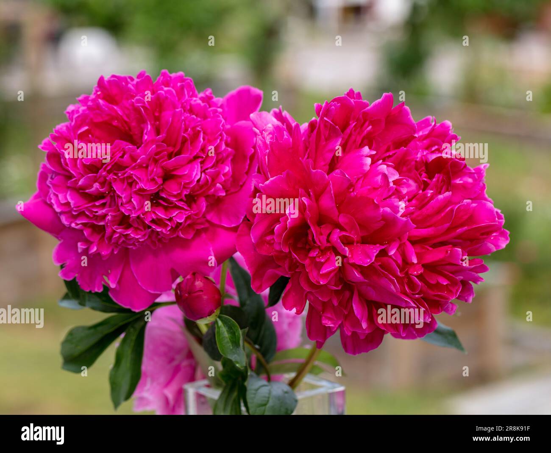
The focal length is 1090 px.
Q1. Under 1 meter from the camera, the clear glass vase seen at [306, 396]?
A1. yes

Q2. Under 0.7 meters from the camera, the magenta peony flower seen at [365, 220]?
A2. yes

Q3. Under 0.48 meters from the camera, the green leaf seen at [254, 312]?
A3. no

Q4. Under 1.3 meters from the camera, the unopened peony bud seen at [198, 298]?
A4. yes

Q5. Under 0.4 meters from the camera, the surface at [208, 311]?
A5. no

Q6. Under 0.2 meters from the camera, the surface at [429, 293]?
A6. no

